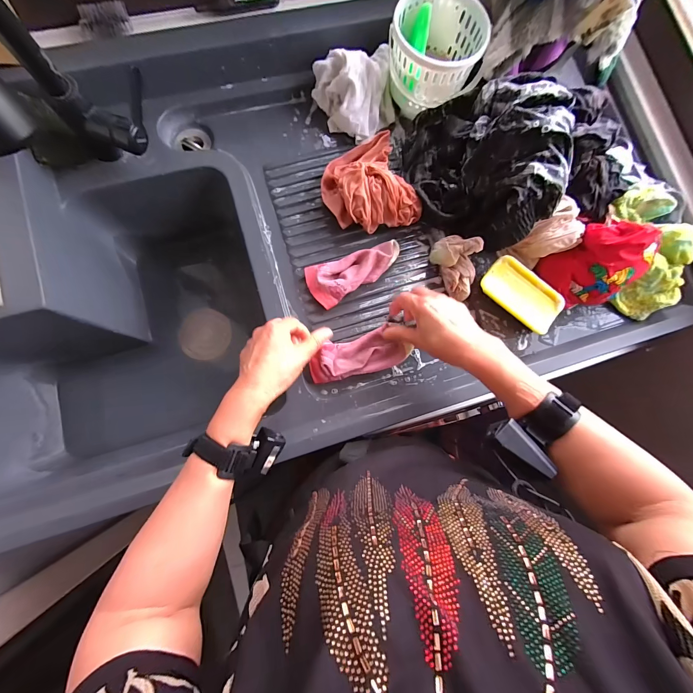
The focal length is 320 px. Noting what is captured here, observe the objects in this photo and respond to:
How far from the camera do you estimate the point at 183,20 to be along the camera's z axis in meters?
0.465

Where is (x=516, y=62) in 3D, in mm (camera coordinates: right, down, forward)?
(243, -406, 450)

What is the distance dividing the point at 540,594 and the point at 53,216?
657 mm

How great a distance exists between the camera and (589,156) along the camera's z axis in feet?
1.346

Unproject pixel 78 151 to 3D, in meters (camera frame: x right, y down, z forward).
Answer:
(-0.401, -0.292, 0.472)

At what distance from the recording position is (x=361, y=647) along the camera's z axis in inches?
6.47

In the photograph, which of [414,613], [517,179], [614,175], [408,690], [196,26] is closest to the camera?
[408,690]

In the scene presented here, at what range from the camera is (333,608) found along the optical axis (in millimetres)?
178

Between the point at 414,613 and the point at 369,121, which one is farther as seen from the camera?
the point at 369,121

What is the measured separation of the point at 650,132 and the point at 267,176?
640 millimetres

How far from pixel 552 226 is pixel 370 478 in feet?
1.376

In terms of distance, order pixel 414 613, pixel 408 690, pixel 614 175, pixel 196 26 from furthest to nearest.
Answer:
pixel 196 26 > pixel 614 175 > pixel 414 613 > pixel 408 690

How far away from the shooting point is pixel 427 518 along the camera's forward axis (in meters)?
0.236

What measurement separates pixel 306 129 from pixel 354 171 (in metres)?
0.161

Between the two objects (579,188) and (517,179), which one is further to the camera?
(579,188)

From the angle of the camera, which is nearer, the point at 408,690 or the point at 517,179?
the point at 408,690

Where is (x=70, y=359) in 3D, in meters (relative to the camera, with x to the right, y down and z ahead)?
(-0.511, 0.024, 0.583)

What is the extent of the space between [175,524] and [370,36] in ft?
2.214

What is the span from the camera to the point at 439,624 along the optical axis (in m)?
0.171

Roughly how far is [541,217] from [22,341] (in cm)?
79.8

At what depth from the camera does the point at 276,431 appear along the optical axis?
422mm

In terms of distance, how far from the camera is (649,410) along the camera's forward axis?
774 millimetres

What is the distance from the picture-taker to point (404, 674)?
0.157 meters
